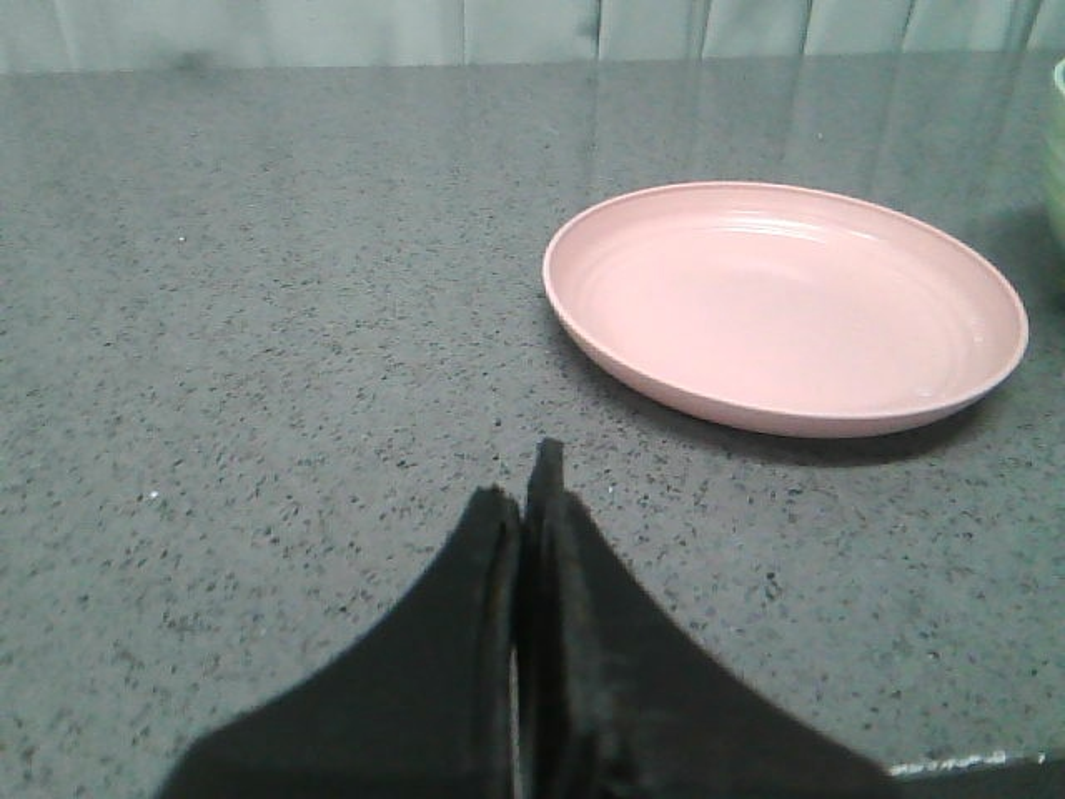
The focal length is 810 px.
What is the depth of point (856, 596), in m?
0.243
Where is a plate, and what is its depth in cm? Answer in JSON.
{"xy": [756, 307], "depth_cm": 37.4}
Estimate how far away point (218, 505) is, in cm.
27.2
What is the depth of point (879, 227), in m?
0.401
